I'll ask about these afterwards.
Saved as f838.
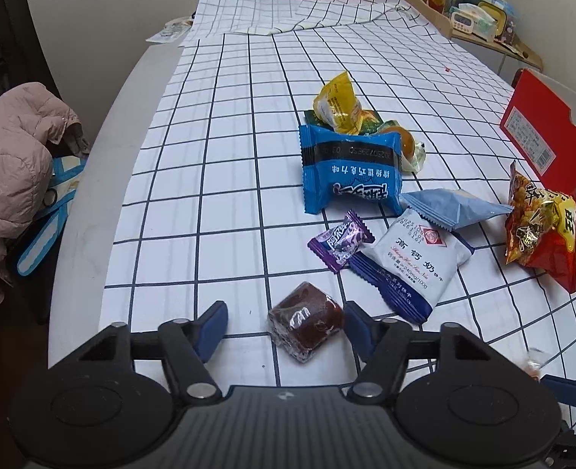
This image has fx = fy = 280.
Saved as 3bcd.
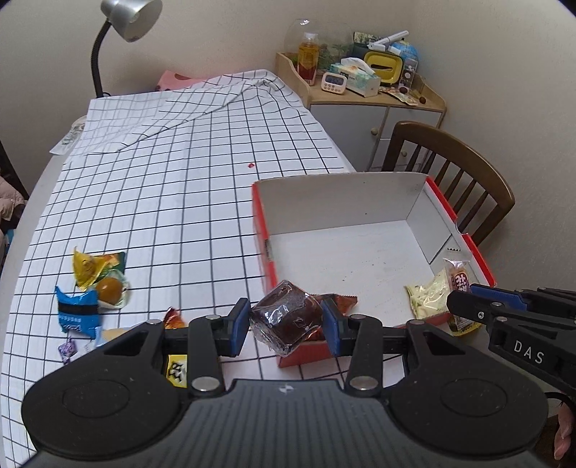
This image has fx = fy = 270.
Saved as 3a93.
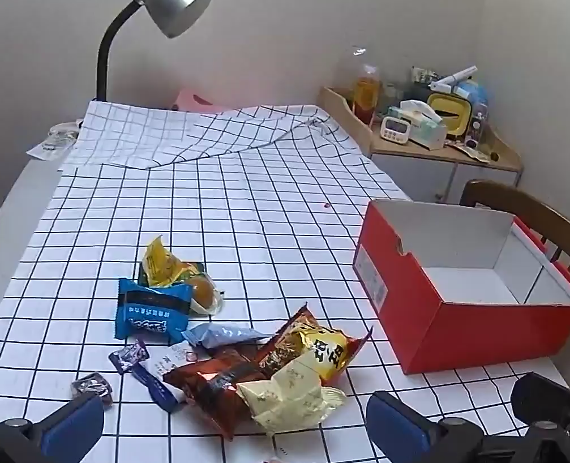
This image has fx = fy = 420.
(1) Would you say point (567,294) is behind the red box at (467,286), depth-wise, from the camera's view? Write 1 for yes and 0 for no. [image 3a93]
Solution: 0
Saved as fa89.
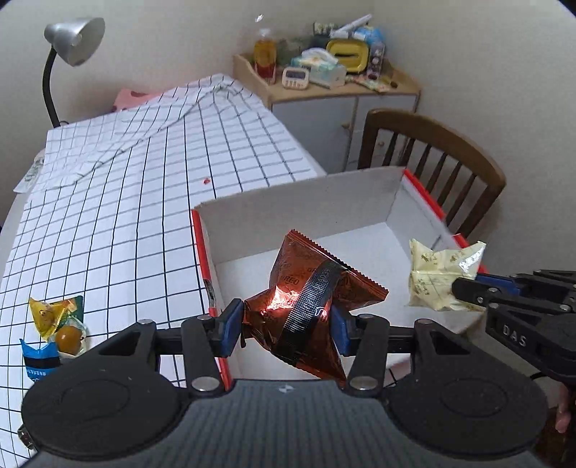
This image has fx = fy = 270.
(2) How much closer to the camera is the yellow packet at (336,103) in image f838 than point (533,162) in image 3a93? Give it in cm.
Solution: 94.8 centimeters
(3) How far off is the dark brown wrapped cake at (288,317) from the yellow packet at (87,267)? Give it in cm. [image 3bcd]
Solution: ~34.1 centimeters
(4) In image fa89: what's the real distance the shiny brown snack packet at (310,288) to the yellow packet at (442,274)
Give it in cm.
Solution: ~13.5 centimeters
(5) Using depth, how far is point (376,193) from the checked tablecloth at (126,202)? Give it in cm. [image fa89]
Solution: ~42.9 centimeters
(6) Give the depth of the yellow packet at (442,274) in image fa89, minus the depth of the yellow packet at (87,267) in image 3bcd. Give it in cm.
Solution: -11.3 centimeters
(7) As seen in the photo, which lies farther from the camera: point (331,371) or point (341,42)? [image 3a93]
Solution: point (341,42)
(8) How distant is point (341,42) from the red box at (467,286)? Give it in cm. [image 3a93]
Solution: ~87.9 centimeters
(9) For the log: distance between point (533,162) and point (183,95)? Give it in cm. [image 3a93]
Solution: ~107.4 centimeters
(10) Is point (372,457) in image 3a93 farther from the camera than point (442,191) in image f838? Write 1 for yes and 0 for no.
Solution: 1
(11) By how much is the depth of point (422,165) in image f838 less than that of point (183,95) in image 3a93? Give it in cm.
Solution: 86.9 centimeters
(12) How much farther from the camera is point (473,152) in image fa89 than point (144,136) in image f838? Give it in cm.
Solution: 30.4 centimeters
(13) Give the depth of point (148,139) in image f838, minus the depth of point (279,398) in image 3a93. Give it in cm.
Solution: -5.8 centimeters
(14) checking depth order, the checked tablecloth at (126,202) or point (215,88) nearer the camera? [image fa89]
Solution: the checked tablecloth at (126,202)
